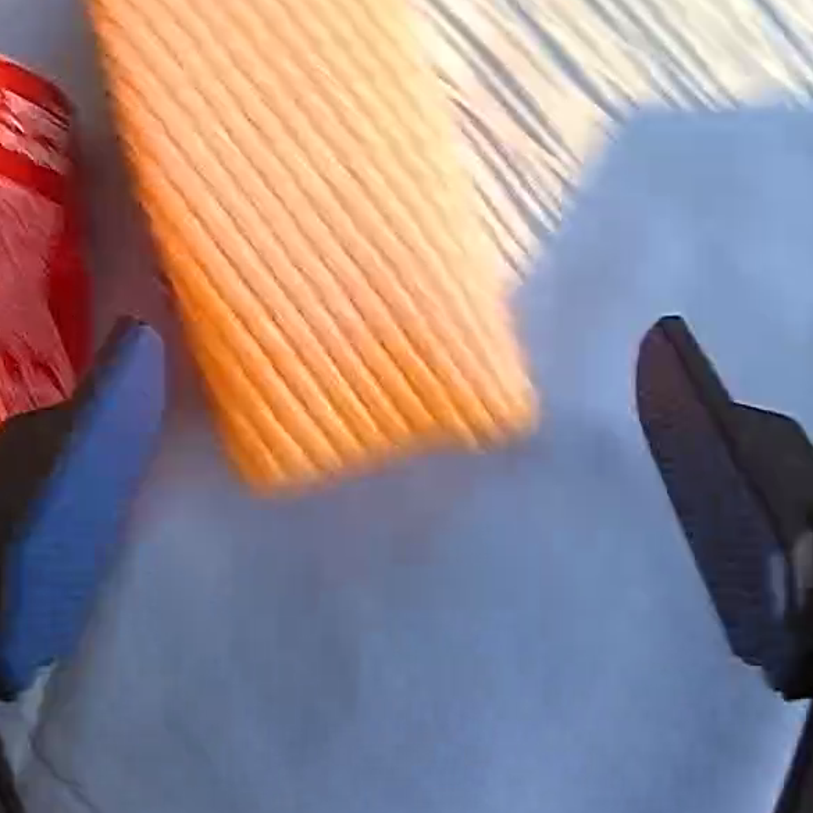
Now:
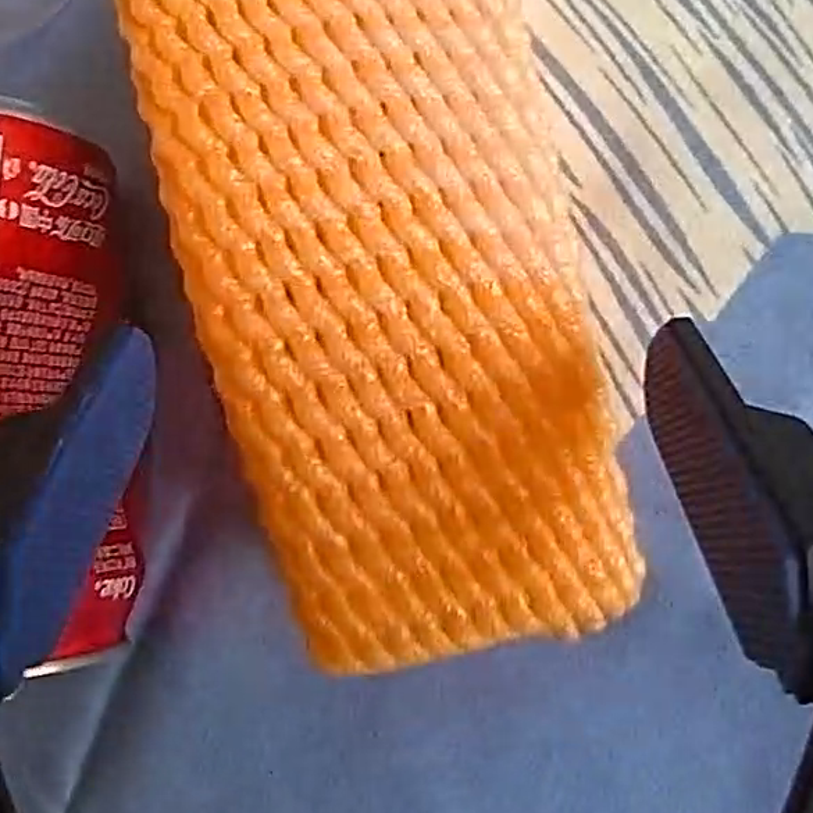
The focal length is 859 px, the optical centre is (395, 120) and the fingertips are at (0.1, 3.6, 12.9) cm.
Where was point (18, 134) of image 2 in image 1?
out of view
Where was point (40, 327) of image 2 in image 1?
[15, 234]
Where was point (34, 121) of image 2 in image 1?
[9, 62]
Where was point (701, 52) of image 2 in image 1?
out of view
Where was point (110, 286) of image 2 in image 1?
[73, 209]
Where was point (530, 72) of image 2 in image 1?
out of view
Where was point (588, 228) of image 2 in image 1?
[465, 119]
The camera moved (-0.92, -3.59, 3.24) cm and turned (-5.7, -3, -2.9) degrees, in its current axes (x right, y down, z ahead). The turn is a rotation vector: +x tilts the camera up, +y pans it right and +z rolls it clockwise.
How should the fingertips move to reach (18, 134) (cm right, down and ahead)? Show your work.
In image 1: out of view, so can't triangulate
Depth ~ 15.1 cm
Right of the camera ~ -7.1 cm
Down from the camera ~ 0.3 cm
From the fingertips = (right, down, depth) - fingertips = (-7.1, 0.3, 15.1) - (0.1, 3.6, 12.9) = (-7.2, -3.3, 2.2) cm
Between the fingers? no
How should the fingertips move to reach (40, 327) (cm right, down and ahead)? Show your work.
In image 1: (15, 234)
Lens distortion: significant, but it mostly cancels in the depth
Without the rotation = (15, 234) rotated by (5.7, 3, 2.9) degrees = (67, 129)
Parallax in y = 129 - 327 = -198 px
Pixels from centre = 129 - 120 = 9 px
Depth = (focal length * move down - pixels from centre * move ahead) / parallax = (859 * (-3.59) - 9 * 3.24) / (-198) = (-3083.81 - 29.16) / (-198) = -3112.97 / (-198) = 15.7 cm
Right of the camera ~ -7.1 cm
Down from the camera ~ 4.1 cm
From the fingertips = (right, down, depth) - fingertips = (-7.1, 4.1, 15.7) - (0.1, 3.6, 12.9) = (-7.2, 0.5, 2.8) cm
Between the fingers? no
